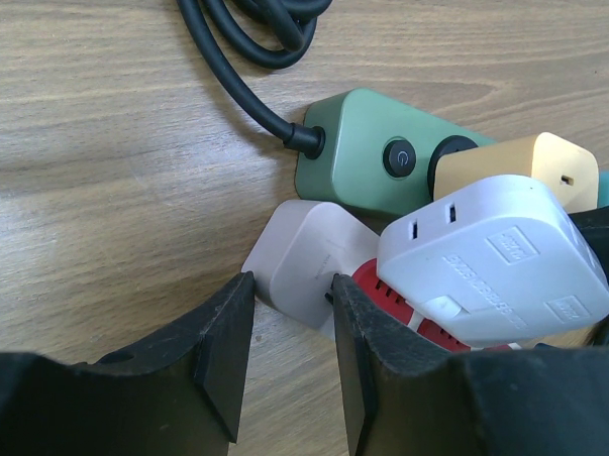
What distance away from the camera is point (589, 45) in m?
0.271

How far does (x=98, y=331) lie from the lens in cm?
13.8

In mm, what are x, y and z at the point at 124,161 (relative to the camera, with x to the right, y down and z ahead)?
(-63, -23, 139)

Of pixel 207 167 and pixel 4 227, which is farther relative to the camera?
pixel 207 167

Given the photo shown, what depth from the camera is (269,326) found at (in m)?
0.169

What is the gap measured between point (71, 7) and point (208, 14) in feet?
0.146

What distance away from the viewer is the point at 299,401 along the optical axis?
0.585 feet

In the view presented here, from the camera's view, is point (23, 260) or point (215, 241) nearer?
point (23, 260)

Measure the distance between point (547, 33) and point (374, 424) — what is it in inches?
11.09

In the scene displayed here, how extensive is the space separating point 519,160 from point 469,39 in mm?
119

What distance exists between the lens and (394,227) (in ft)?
0.407

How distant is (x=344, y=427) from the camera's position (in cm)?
19.2

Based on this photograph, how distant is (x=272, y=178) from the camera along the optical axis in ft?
0.542

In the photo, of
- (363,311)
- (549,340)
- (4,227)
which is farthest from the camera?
(549,340)

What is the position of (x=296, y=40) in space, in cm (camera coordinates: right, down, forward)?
(-0.3, -6.3, 13.4)

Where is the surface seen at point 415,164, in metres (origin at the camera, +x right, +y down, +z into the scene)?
(0.045, -0.026, 0.162)

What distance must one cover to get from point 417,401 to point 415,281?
8.3 centimetres

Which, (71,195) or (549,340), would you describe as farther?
(549,340)

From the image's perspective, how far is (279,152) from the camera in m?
0.166

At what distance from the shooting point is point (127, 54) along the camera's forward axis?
0.137 meters

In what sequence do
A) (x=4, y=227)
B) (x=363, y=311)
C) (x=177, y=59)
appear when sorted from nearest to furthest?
(x=363, y=311) → (x=4, y=227) → (x=177, y=59)

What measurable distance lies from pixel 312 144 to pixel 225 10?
5.6 centimetres

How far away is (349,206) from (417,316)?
57 millimetres
